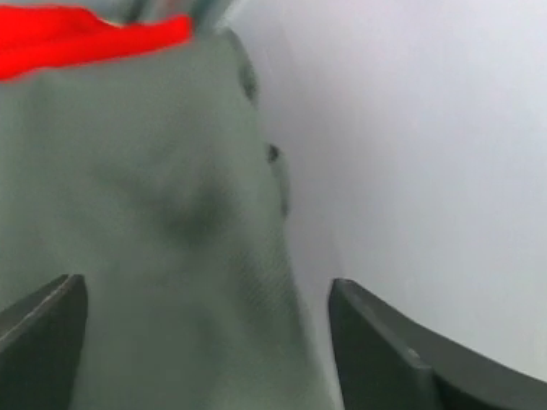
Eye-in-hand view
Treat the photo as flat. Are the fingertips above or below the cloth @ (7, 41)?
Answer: Below.
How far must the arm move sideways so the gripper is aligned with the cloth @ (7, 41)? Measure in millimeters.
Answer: Left 71 mm.
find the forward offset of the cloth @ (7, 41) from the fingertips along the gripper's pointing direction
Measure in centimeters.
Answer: 9.5 cm.
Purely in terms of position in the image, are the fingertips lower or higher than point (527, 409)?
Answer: Higher.
